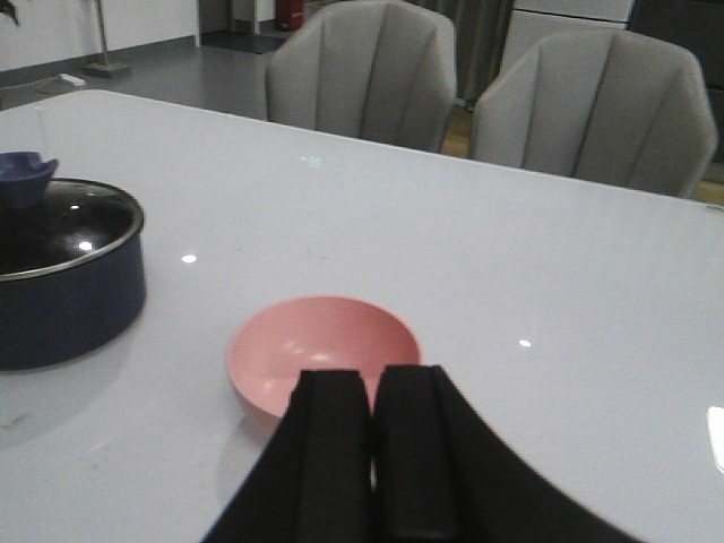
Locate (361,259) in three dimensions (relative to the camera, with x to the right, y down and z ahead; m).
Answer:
(0.002, 0.001, 0.608)

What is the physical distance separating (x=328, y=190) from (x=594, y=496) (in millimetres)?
502

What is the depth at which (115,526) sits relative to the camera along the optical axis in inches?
12.88

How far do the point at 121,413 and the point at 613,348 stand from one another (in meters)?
0.411

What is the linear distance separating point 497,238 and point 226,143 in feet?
1.518

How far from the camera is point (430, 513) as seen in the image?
7.9 centimetres

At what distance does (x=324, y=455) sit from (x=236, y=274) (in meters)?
0.492

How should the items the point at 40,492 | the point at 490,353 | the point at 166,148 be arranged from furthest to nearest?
the point at 166,148
the point at 490,353
the point at 40,492

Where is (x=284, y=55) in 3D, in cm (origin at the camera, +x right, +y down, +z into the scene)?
(-17.6, -47.6, 131.5)

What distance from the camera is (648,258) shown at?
649mm

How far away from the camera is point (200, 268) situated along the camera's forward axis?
0.571 meters

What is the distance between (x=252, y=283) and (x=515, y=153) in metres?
0.851

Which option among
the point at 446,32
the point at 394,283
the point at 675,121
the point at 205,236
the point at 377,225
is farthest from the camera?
the point at 446,32

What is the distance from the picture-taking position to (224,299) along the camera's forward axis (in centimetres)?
52.7

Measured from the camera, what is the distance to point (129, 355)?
452mm

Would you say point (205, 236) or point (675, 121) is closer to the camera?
point (205, 236)

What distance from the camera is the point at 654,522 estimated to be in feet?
1.160

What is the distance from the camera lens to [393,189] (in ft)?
2.544

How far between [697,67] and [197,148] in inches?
38.24

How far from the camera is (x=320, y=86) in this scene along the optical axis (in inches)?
54.06

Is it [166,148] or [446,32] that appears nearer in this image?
[166,148]

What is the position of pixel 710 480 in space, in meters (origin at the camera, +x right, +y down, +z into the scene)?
(0.242, 0.152, 0.385)
